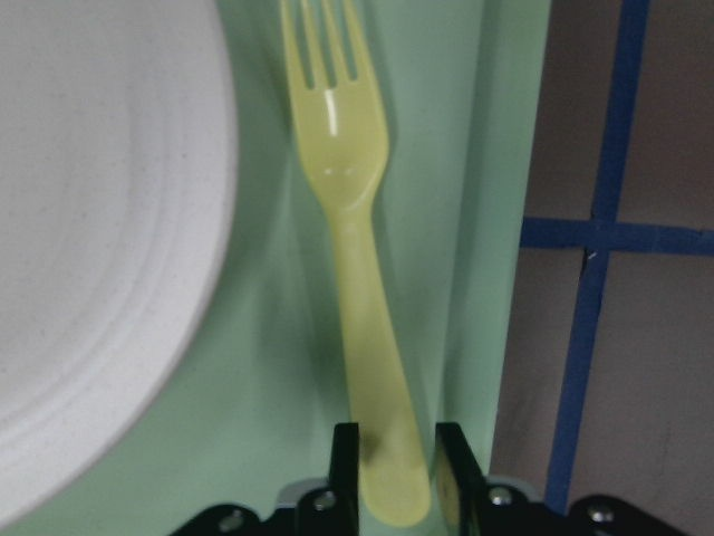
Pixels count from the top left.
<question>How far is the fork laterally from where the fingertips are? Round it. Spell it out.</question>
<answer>Two centimetres to the left.</answer>
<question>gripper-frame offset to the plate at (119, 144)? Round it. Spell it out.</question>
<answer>Seven centimetres to the left; nine centimetres up; two centimetres back.</answer>
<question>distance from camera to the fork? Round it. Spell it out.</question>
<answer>Fifteen centimetres.</answer>
